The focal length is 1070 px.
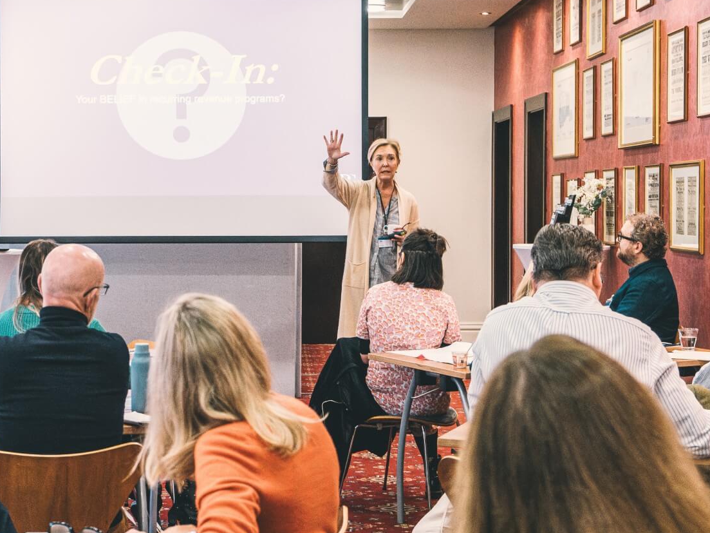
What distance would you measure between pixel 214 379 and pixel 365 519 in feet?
10.6

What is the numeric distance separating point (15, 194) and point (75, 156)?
497mm

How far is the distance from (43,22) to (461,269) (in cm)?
598

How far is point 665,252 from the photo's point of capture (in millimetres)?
6348

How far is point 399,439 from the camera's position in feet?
16.5

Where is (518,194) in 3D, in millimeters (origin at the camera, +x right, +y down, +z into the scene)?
(1572, -698, 10540)

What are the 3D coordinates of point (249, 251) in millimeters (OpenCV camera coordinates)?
(-757, -106, 7650)

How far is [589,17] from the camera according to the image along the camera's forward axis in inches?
320

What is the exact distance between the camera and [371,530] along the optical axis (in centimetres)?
506

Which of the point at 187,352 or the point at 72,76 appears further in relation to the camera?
the point at 72,76

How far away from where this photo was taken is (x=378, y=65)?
11704 millimetres

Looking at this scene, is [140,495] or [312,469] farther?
[140,495]

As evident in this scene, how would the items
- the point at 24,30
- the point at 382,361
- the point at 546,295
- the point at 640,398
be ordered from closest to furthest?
the point at 640,398
the point at 546,295
the point at 382,361
the point at 24,30

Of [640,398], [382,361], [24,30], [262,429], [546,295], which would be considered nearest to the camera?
[640,398]

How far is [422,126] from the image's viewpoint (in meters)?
11.7

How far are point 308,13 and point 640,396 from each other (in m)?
6.53

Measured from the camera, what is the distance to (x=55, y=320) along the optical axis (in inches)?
123

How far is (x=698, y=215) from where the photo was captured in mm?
6343

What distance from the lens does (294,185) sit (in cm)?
742

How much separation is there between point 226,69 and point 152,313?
1818 mm

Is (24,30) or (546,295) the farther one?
(24,30)

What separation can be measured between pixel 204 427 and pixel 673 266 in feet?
17.0

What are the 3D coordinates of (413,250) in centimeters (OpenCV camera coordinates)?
(28, -8, 530)
